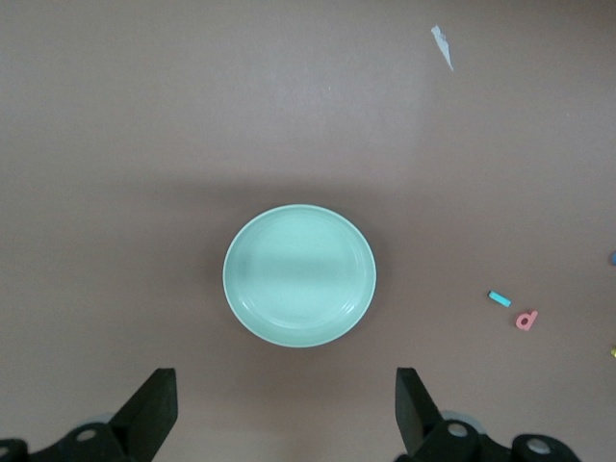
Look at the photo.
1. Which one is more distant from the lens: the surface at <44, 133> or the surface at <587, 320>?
the surface at <587, 320>
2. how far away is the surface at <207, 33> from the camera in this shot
43.4 cm
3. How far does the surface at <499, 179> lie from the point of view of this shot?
48.9 cm
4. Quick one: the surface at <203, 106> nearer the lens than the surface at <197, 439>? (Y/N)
Y
